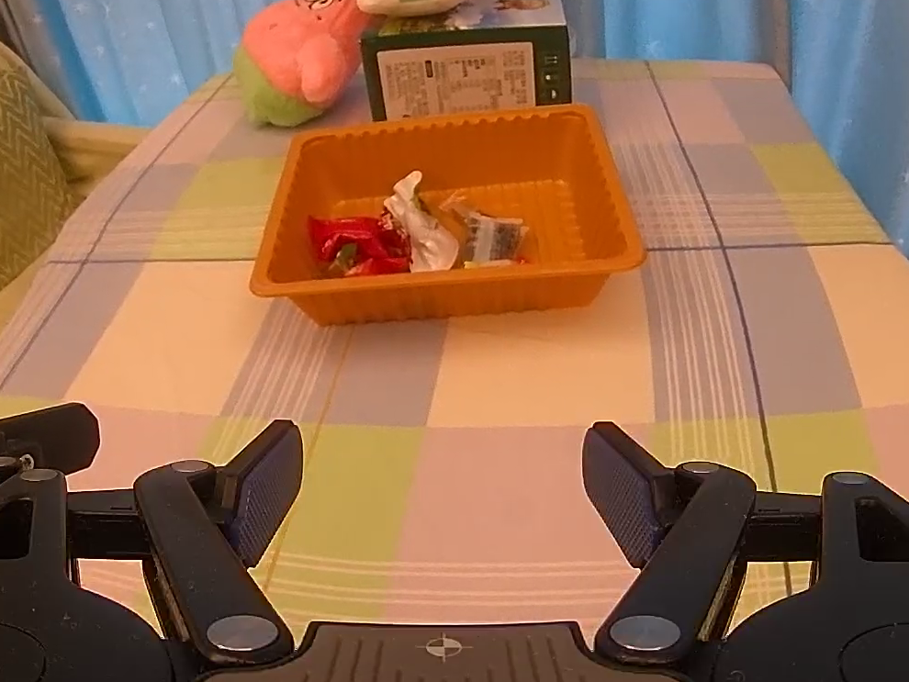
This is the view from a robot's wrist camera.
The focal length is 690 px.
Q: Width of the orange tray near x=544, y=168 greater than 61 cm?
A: Nope
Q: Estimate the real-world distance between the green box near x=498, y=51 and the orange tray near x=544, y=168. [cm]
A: 12.5
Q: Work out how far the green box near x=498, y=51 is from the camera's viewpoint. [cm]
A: 63.9
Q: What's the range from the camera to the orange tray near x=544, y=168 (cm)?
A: 61.8
